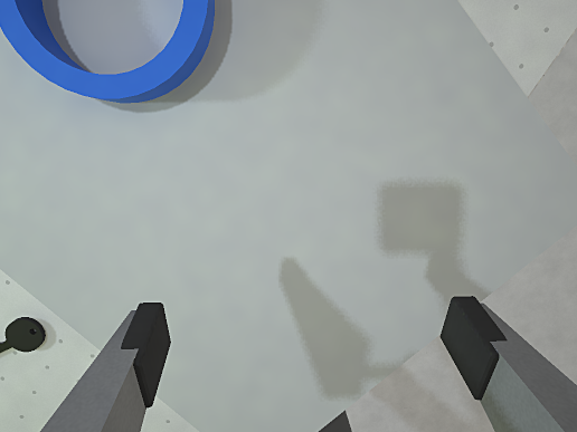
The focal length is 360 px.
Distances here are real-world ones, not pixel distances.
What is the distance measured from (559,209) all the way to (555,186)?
0.015 m

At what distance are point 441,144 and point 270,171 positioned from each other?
3.88 inches

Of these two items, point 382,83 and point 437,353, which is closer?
point 382,83

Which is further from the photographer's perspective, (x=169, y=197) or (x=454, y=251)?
(x=454, y=251)

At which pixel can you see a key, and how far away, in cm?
(15, 338), 21.3 cm

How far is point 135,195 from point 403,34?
171 millimetres

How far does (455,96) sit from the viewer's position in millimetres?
206

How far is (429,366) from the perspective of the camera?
1.043 meters

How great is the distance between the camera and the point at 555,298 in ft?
3.361

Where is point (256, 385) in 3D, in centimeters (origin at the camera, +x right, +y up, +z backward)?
(-2.1, -11.2, -23.7)

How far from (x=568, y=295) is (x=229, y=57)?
3.906ft

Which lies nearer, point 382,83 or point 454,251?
point 382,83

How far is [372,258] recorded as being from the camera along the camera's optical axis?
0.223m

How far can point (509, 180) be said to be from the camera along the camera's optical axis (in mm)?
219

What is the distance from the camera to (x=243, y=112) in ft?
0.650

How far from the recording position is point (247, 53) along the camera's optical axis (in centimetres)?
19.2

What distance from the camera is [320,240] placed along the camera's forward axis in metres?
0.218

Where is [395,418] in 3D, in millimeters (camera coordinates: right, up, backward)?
(312, -595, -1073)
